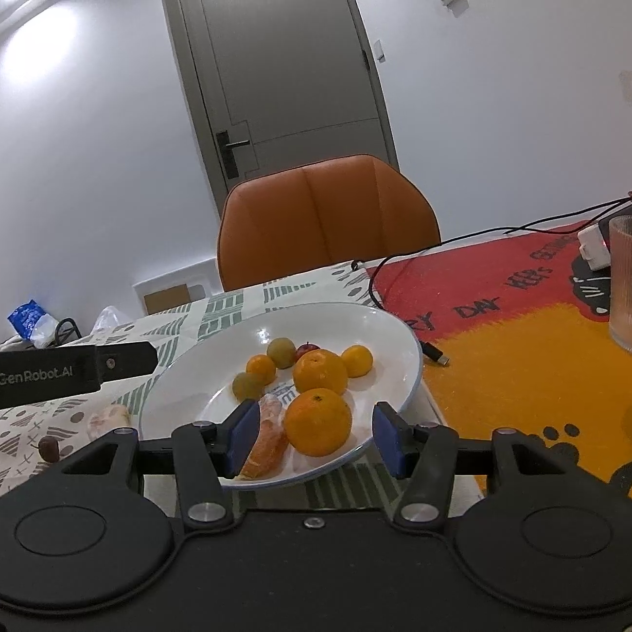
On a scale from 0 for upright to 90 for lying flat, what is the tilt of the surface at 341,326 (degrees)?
50°

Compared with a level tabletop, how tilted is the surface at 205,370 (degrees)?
40°

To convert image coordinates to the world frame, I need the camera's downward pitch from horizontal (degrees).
25°

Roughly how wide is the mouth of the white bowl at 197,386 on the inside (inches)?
7 in

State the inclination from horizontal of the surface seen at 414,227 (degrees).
74°

